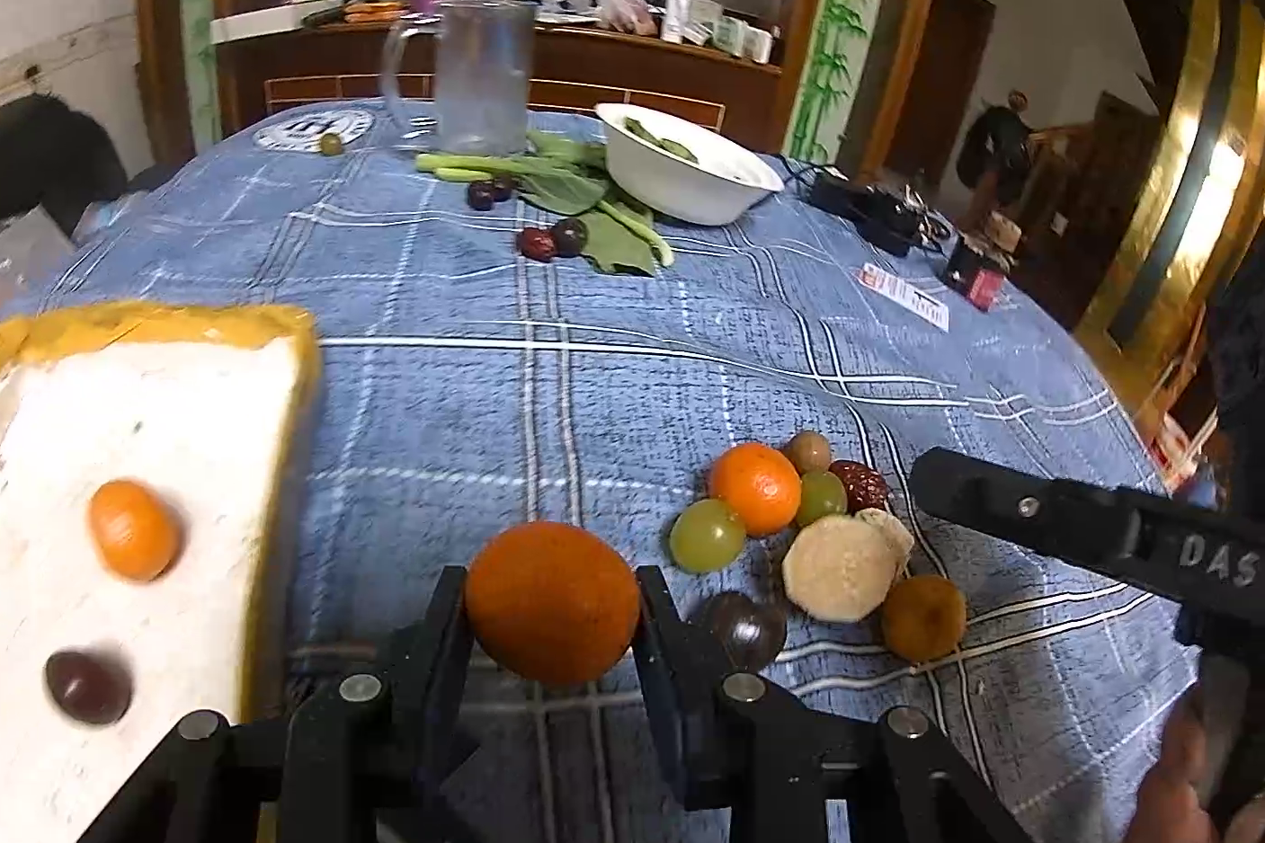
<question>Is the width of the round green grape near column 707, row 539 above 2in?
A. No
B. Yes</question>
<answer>A. No</answer>
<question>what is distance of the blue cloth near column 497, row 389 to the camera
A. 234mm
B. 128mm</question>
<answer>A. 234mm</answer>
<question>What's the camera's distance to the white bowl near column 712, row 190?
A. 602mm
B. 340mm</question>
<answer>B. 340mm</answer>
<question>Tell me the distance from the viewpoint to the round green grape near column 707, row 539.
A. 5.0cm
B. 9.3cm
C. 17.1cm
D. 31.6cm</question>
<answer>C. 17.1cm</answer>
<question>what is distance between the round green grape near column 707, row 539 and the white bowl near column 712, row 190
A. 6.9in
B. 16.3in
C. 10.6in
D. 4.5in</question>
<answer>C. 10.6in</answer>
